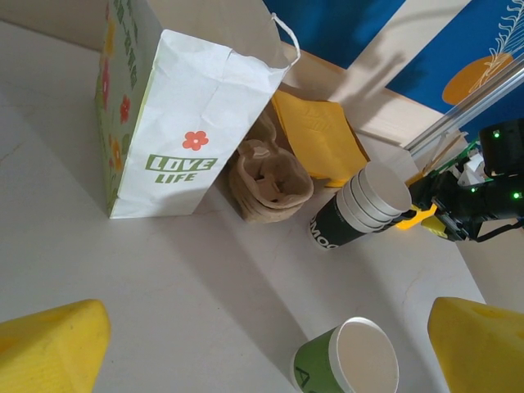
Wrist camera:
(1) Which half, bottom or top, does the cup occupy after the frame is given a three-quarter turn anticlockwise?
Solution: Bottom
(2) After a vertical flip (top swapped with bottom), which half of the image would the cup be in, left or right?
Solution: Right
